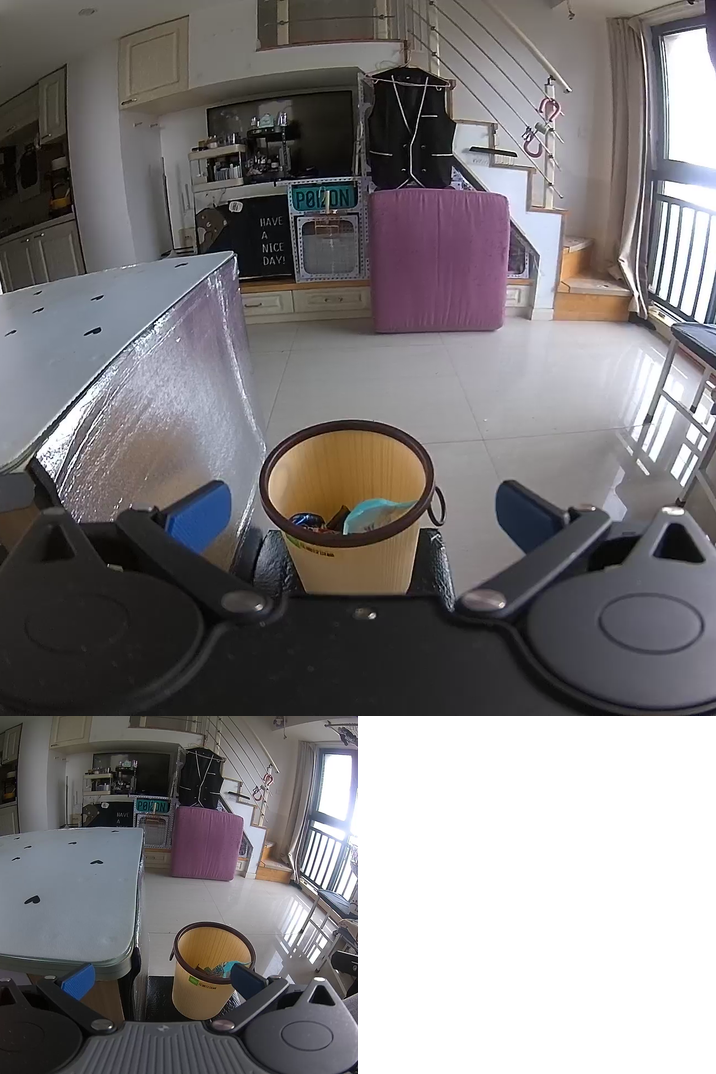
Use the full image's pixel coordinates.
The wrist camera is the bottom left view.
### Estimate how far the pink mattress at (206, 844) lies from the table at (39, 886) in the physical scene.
Best guess: 197 cm.

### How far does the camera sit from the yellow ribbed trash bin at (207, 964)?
I'd estimate 74 cm.

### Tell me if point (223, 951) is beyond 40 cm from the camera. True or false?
True

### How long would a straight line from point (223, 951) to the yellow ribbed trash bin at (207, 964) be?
roughly 9 cm

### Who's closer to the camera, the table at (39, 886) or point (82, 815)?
The table at (39, 886) is closer.

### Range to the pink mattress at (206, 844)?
Looks like 212 cm.

